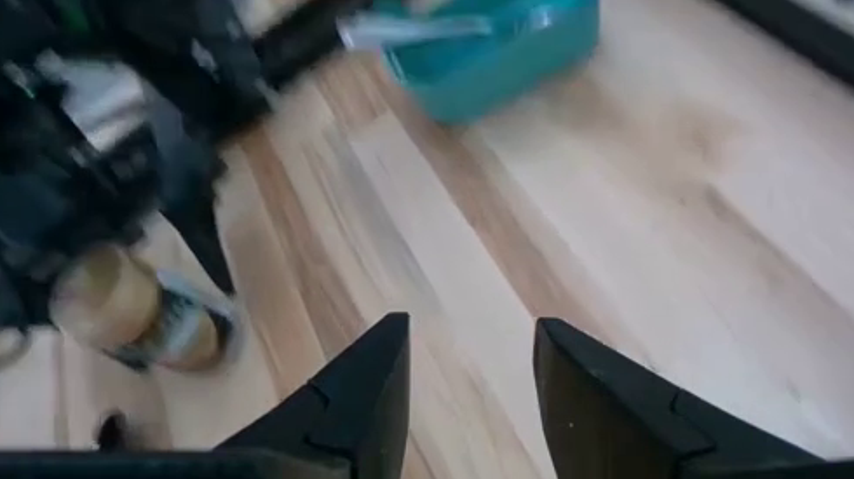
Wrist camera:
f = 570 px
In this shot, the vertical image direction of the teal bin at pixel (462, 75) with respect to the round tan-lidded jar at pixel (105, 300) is up.
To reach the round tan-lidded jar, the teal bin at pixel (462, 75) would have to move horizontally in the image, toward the left.
